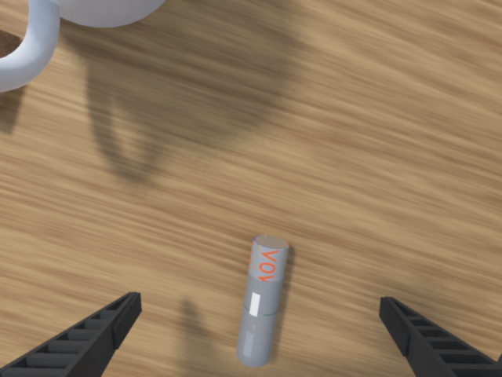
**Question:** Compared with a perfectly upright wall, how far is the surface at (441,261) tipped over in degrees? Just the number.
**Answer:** 90

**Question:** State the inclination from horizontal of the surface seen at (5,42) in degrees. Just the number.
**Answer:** 90

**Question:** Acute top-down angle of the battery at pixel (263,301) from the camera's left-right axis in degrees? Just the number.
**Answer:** 82

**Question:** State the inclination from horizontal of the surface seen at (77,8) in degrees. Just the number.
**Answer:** 90

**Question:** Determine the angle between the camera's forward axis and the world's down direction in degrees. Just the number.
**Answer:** 11

